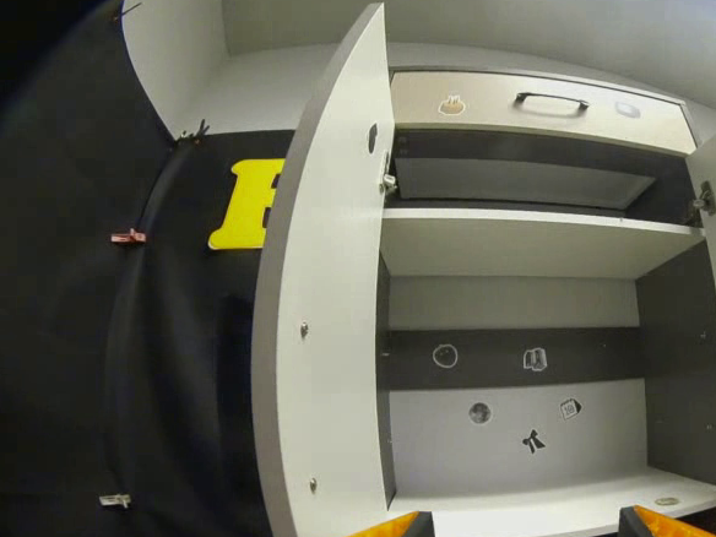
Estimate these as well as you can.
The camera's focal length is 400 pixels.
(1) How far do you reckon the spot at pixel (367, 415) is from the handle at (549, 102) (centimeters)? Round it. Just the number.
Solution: 60
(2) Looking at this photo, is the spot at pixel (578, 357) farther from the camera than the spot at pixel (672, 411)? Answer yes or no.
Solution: Yes
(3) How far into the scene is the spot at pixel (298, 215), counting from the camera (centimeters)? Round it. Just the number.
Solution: 23
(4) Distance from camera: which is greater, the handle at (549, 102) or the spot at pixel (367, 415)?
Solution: handle at (549, 102)
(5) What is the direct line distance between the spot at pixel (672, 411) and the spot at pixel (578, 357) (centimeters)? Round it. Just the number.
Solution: 21
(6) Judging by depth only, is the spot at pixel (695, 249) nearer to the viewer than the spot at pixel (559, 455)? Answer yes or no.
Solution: Yes
